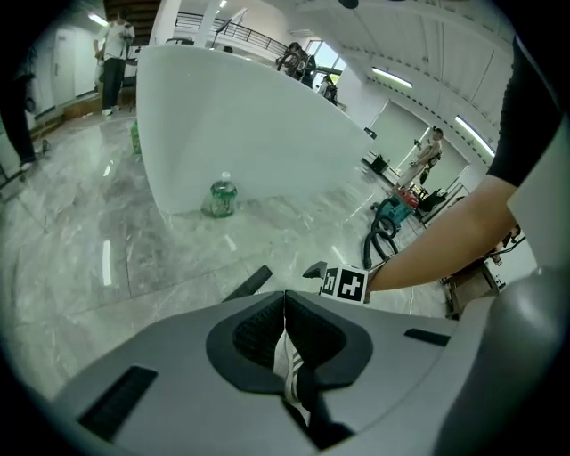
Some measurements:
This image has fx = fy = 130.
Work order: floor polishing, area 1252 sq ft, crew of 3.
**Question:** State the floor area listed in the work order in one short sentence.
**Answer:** The listed floor area is 1252 sq ft.

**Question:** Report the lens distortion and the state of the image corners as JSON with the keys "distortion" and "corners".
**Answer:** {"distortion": "strong fisheye", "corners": "dark"}

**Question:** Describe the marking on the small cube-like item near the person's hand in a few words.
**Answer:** Black-and-white square marker pattern

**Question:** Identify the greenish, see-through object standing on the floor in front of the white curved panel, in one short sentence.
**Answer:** It is a plastic bottle.

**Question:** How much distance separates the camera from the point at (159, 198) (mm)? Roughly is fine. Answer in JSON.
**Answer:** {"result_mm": 397}

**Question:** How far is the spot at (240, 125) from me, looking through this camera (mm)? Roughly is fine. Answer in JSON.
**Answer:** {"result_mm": 379}

